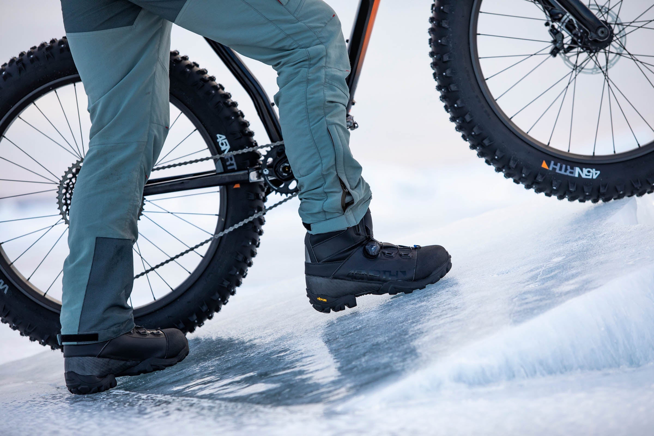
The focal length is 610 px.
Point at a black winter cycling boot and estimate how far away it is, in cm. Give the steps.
Location: (365, 266)
Edge pixels: (305, 270), (450, 262)
Apparent size = √((450 - 305)² + (270 - 262)²) = 145 px
Actual size ≈ 30.9 cm
Distance = focal length × actual size / apparent size = 610 × 30.9 / 145 = 130.0 cm
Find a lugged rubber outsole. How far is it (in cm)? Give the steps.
Location: (365, 289)
Edge pixels: (309, 301), (450, 269)
Apparent size = √((450 - 309)² + (301 - 269)²) = 145 px
Actual size ≈ 31.1 cm
Distance = focal length × actual size / apparent size = 610 × 31.1 / 145 = 130.8 cm
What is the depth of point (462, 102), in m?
1.533
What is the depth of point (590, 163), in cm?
155.7
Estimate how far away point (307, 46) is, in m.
1.192
